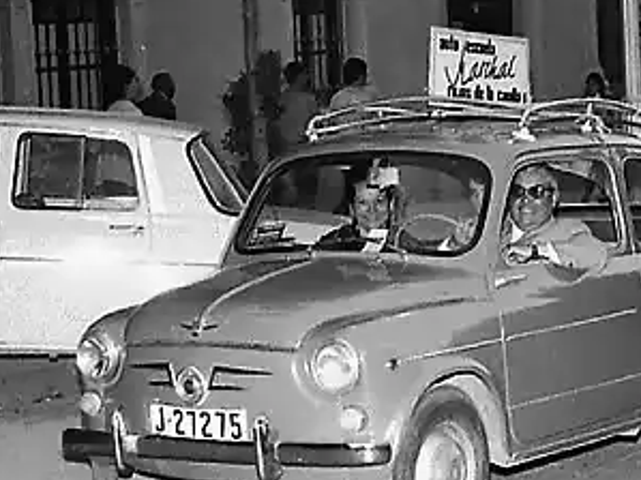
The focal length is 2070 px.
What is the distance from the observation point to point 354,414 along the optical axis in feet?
24.0

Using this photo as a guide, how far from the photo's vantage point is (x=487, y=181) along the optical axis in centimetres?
834

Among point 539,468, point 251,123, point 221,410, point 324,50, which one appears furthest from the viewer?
point 324,50

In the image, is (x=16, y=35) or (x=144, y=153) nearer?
(x=144, y=153)

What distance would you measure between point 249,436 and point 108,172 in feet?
15.0

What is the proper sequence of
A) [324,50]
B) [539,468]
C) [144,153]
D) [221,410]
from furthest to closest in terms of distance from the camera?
[324,50] > [144,153] > [539,468] > [221,410]

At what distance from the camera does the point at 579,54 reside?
26627mm

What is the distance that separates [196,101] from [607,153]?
44.3 feet

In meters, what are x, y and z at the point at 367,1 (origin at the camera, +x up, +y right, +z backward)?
(2.74, 0.54, -23.74)

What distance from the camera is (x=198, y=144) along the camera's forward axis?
1196 centimetres

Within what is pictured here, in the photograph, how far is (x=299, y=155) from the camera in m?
8.85

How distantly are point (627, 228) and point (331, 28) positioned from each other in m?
15.1

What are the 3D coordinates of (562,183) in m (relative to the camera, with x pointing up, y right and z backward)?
(0.26, 1.10, -9.42)

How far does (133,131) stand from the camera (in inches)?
461

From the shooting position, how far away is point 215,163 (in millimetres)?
12022

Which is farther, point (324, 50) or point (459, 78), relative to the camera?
point (324, 50)

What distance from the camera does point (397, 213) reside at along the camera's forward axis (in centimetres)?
858

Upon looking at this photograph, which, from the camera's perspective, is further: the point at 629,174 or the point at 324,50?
the point at 324,50

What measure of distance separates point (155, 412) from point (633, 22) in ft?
37.6

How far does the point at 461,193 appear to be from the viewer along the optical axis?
8.51 meters

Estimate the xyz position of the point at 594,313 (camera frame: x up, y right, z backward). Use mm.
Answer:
(-306, 1130, -8508)

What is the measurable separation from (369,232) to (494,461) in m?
1.15

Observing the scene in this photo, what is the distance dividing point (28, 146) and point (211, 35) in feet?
35.0
